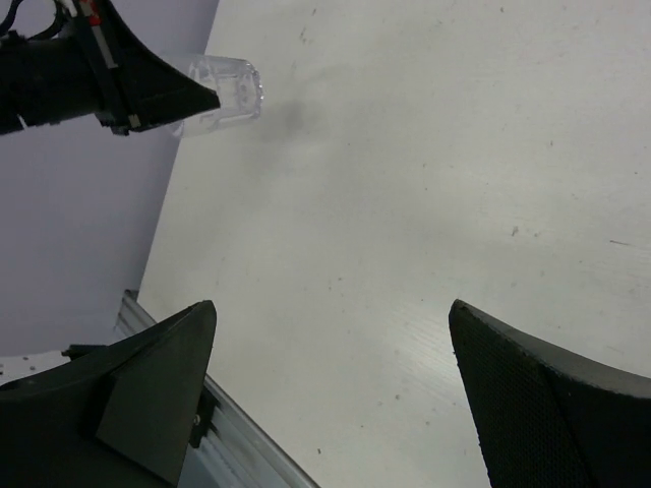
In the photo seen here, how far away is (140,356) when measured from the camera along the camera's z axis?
89mm

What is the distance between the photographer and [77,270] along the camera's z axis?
0.712 meters

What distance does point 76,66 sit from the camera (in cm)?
29.7

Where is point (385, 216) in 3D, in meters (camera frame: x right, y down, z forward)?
(0.047, -0.031, 0.368)

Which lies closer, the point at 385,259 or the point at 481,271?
the point at 481,271

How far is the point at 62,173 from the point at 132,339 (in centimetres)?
70.7

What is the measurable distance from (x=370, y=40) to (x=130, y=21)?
48.7 cm

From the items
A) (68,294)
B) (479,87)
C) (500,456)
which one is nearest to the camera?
(500,456)

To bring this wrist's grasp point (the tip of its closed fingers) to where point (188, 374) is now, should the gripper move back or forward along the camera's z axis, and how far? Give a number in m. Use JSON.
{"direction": "back", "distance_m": 0.030}

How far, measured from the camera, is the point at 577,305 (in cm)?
24.8

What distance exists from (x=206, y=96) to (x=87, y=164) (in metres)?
0.456

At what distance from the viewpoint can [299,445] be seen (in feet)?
1.298

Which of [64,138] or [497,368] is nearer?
[497,368]

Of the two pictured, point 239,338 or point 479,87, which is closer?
point 479,87

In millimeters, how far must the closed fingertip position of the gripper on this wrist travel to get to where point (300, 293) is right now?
286

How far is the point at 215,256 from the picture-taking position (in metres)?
0.573

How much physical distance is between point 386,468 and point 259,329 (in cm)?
21.4

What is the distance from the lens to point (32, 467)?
6.0 centimetres

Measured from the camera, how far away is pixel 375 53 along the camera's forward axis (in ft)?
1.351

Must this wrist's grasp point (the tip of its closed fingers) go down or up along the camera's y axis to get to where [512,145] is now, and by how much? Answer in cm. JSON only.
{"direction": "up", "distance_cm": 9.5}

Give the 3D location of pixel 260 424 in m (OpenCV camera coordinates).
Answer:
(-0.081, 0.193, 0.442)

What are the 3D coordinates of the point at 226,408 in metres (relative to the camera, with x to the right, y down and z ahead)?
(-0.132, 0.194, 0.490)

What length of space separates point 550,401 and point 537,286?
8.23 inches

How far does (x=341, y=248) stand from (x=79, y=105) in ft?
0.824

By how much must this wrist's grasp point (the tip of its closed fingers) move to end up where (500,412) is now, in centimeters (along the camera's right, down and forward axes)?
(4.5, 2.4, -4.6)

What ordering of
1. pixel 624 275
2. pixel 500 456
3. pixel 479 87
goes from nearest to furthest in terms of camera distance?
1. pixel 500 456
2. pixel 624 275
3. pixel 479 87

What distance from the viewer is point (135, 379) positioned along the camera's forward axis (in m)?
0.087
